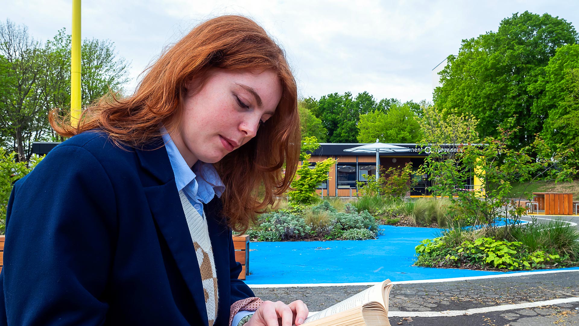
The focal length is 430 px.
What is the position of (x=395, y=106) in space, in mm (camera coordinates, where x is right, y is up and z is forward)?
(12632, 6683, 51031)

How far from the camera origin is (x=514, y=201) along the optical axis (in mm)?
7820

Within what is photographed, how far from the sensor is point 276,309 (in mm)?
1543

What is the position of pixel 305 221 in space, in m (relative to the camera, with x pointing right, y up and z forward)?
(0.39, -1.41, 10.33)

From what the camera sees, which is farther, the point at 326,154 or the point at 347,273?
the point at 326,154

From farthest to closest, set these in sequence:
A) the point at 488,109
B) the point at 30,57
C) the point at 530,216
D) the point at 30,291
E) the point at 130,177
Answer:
the point at 488,109
the point at 30,57
the point at 530,216
the point at 130,177
the point at 30,291

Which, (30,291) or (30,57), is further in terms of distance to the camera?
(30,57)

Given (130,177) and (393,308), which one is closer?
(130,177)

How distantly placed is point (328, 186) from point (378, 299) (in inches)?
1062

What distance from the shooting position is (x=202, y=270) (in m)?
1.34

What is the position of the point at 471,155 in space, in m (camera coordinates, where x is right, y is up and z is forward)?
(3.29, 0.13, 7.77)

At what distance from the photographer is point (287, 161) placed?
1848mm

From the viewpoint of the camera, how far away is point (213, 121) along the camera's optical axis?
4.34ft

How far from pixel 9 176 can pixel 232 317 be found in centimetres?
602

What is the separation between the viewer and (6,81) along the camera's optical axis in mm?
23594

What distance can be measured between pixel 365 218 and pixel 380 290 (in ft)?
33.5

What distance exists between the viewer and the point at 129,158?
112 centimetres

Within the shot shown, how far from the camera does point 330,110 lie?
61312 millimetres

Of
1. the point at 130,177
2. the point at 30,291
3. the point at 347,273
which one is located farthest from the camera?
the point at 347,273

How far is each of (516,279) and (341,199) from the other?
1087cm

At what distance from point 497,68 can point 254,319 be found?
3633cm

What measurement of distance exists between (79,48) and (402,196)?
12916 millimetres

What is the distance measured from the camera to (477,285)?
548cm
